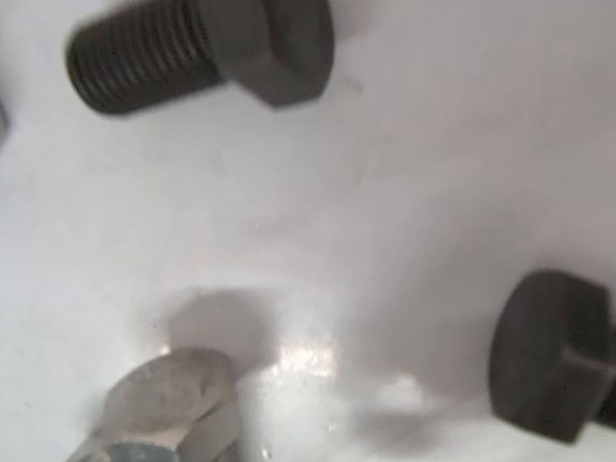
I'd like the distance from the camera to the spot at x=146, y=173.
Approx. 109 millimeters
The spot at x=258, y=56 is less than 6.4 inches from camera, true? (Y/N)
Y
